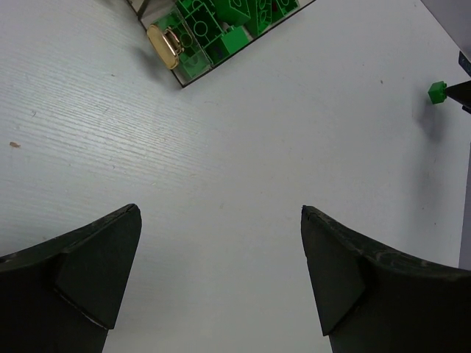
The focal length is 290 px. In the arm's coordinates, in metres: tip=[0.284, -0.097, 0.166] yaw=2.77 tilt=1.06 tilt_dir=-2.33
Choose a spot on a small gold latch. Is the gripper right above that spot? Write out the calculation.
Small gold latch: pixel (165, 43)
Spot straight below the gripper: (135, 203)
Offset right in the image ≈ 0.009 m
Offset up in the image ≈ 0.140 m
Image right, in the arm's axes = (cos(yaw), sin(yaw)) = (cos(2.77), sin(2.77)) = (-0.932, 0.363)
Image up, in the arm's axes = (-sin(yaw), cos(yaw)) = (-0.363, -0.932)
Move = offset right × image right + offset up × image up = 0.009 × (-0.932, 0.363) + 0.140 × (-0.363, -0.932) = (-0.059, -0.127) m
New position = tip + move = (0.284, -0.097) + (-0.059, -0.127) = (0.225, -0.224) m
Length of the move = √((-0.059)² + (-0.127)²) = 0.140 m
Lined up (within 0.02 m)? 0.140 ≥ 0.02, so no
